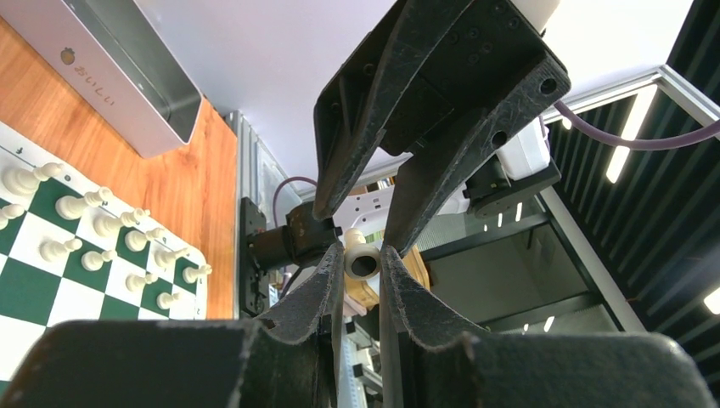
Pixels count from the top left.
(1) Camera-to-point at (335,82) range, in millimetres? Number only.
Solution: 194
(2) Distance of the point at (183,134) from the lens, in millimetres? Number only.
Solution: 417
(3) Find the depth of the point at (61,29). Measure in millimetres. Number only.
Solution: 302
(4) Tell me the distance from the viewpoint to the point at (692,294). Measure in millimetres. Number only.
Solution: 3185
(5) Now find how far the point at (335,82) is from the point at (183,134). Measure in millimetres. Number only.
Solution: 296
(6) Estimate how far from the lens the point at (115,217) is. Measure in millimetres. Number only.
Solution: 333
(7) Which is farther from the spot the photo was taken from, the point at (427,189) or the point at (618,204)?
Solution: point at (618,204)
